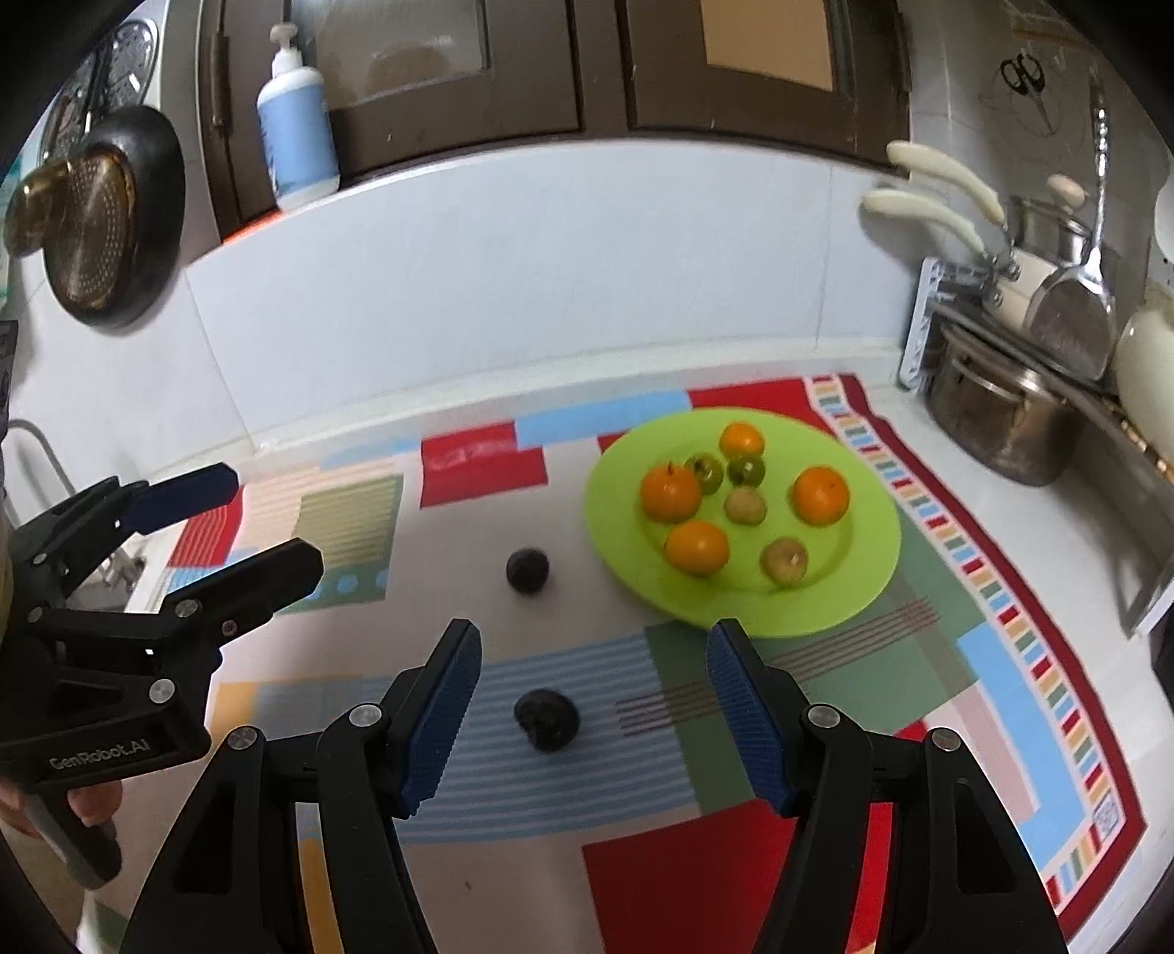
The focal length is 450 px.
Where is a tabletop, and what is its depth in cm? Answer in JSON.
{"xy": [948, 471], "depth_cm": 32.5}
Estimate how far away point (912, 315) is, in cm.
40.1
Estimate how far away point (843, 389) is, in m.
0.401
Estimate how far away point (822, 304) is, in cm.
38.2
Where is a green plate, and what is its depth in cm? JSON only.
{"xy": [874, 581], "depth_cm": 22.8}
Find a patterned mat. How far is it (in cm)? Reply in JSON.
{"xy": [704, 875], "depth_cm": 14.2}
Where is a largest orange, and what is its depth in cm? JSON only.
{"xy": [669, 493], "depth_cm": 28.2}
